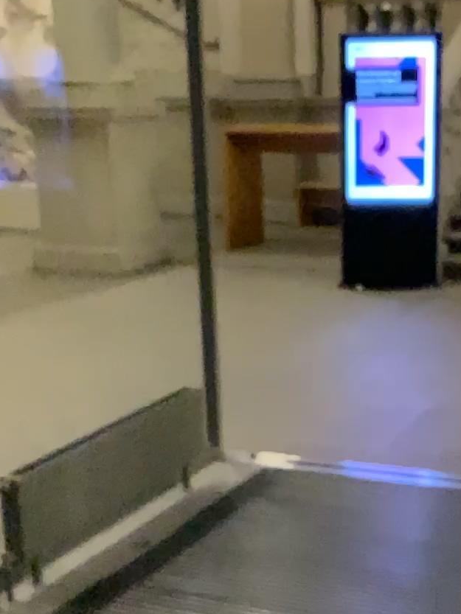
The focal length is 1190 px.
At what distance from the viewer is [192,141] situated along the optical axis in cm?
491

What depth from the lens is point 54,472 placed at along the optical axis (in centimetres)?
395

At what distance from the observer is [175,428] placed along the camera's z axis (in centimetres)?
466

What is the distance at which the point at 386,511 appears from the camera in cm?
428

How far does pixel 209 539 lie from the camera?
4115 mm
